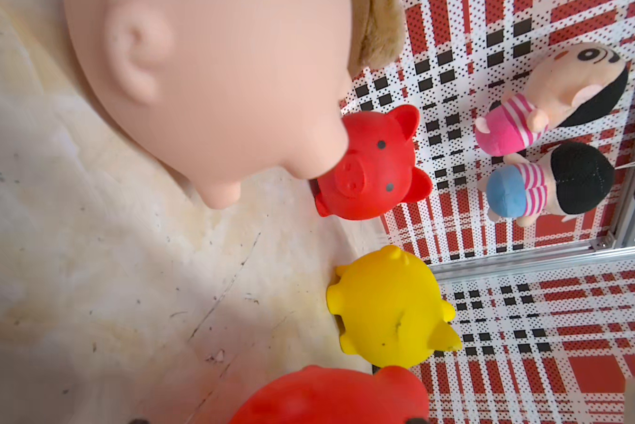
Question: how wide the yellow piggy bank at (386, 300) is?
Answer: 96 millimeters

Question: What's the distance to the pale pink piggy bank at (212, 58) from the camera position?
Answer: 88 millimeters

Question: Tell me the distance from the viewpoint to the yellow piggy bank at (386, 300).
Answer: 295 millimeters

